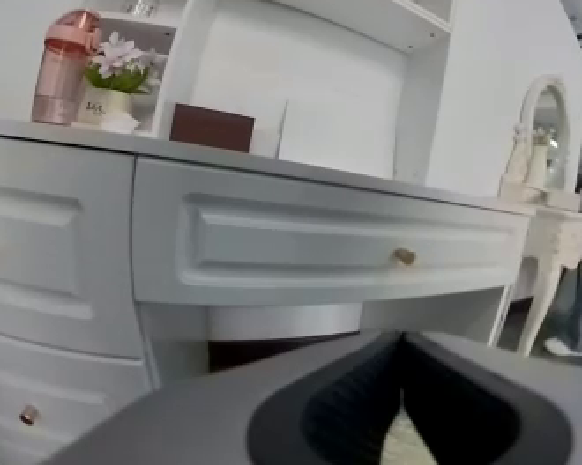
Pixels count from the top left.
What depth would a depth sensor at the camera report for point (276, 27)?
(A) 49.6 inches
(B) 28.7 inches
B
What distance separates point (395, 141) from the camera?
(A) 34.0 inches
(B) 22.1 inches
A
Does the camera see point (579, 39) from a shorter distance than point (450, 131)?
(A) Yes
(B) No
B
